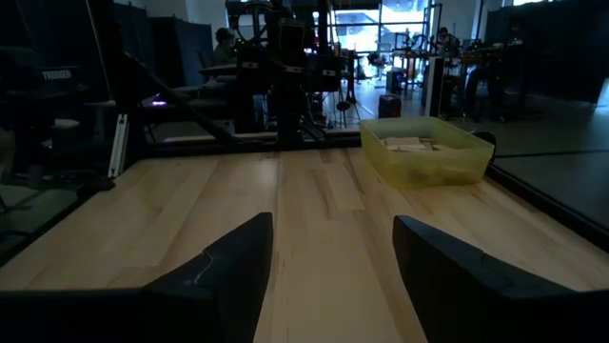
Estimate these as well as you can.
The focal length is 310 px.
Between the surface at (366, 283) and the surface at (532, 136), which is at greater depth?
surface at (532, 136)
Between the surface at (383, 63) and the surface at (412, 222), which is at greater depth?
surface at (383, 63)
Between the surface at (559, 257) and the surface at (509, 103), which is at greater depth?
surface at (509, 103)
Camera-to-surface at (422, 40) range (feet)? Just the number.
14.4
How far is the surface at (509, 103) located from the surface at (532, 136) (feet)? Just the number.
3.5
